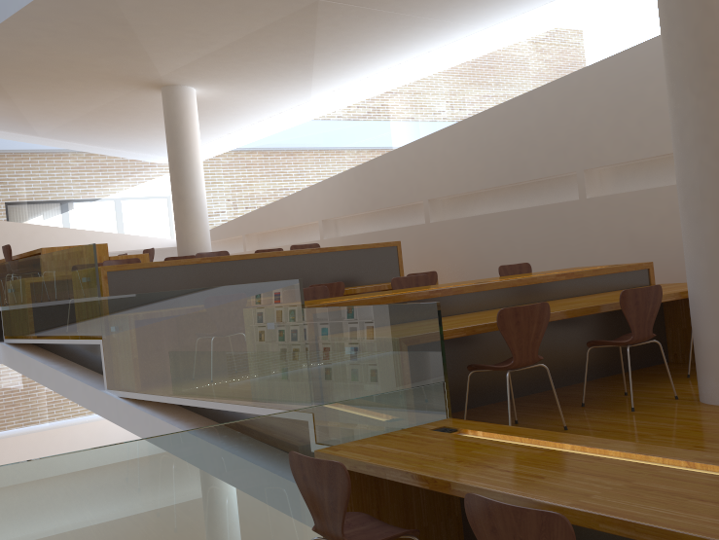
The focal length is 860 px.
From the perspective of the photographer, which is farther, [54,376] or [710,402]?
[54,376]

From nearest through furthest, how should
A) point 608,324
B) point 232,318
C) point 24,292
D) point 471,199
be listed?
point 232,318 → point 608,324 → point 24,292 → point 471,199

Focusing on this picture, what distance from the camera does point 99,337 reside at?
23.9ft

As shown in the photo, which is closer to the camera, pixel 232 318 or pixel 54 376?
pixel 232 318

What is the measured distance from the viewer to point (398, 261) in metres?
8.94

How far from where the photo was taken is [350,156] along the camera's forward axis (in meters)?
11.0

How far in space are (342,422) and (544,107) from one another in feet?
17.3

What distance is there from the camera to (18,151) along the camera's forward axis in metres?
13.8

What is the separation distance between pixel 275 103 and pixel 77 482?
8.93 metres

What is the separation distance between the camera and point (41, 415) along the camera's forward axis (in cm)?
1376

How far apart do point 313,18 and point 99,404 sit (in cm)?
404

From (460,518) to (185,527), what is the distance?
4.29 feet

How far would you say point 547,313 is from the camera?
4.62 m

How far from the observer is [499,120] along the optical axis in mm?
8698

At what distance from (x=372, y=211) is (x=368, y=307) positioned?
6.40 metres

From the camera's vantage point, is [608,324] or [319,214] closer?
[608,324]

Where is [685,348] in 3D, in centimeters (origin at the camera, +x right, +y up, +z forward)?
(246, -60, 663)

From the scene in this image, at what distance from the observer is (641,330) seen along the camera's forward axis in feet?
16.7

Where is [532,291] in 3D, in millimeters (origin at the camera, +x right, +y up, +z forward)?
(1195, -147, 6010)

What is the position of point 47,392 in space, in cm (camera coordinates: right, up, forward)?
(-506, -199, 1383)

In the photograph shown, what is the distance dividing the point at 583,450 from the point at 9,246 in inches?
314

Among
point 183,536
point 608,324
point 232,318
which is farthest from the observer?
point 608,324

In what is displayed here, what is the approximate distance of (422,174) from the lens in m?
9.74
